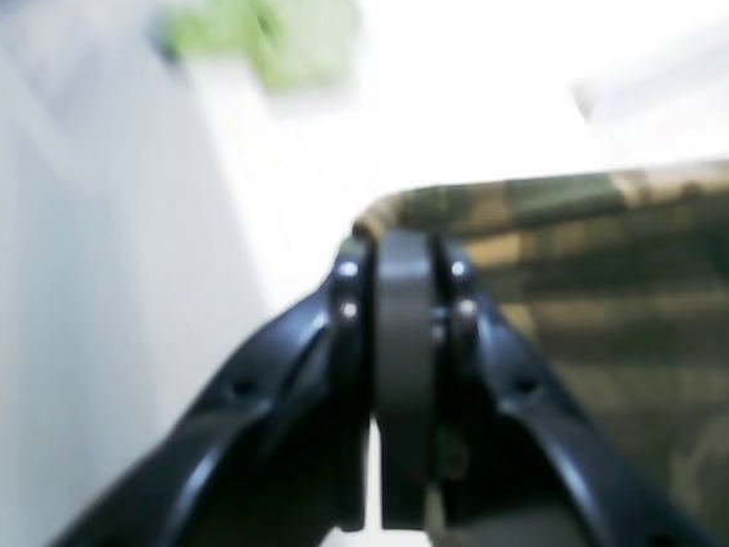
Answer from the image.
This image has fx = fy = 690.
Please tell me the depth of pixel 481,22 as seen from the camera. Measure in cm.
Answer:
I'd estimate 72.6cm.
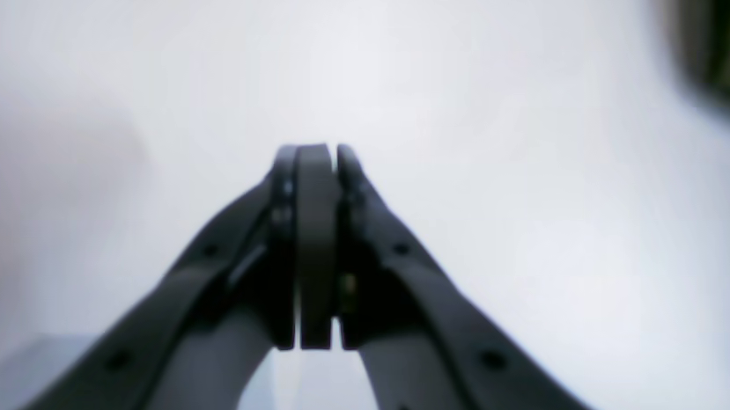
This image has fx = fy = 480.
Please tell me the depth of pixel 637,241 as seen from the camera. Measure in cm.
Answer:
I'd estimate 17.4cm.
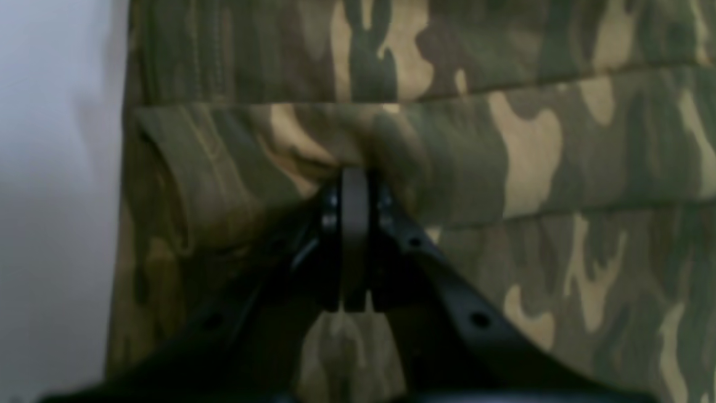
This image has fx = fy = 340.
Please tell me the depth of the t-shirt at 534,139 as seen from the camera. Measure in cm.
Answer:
I'd estimate 12.7cm.
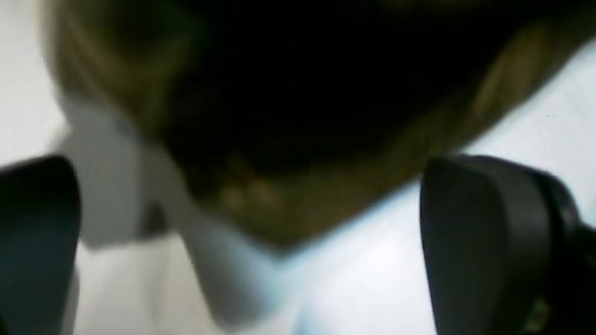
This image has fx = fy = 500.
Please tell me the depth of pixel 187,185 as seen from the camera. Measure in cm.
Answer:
I'd estimate 16.1cm.
